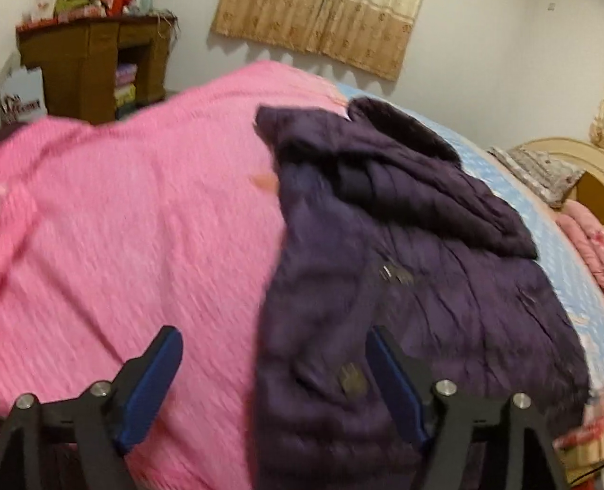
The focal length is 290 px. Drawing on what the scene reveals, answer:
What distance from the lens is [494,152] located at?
139.3 centimetres

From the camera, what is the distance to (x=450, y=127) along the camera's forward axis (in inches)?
83.37

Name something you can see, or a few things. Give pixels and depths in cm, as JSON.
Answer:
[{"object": "pink blanket", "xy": [116, 239], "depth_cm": 16.4}, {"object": "wooden cabinet", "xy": [92, 69], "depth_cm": 95.4}, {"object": "dark purple puffer jacket", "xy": [414, 272], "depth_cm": 23.7}]

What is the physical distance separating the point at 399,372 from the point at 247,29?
88.21 inches

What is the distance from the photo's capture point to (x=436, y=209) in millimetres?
286

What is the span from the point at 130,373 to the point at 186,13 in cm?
242.8

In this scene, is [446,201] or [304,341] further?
[446,201]

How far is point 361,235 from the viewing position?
24.0 centimetres

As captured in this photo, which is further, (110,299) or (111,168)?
(111,168)

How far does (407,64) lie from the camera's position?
1.823 m

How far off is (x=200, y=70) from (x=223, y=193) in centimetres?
216.6

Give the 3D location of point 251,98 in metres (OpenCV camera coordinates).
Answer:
(-0.096, -0.301, 0.538)

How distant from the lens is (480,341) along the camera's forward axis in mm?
193

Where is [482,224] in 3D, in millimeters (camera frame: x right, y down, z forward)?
(216, -25, 299)

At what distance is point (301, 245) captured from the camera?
0.709 ft

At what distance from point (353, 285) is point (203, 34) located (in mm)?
2295

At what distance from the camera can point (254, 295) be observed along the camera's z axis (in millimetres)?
186

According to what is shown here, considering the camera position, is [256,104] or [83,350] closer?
[83,350]
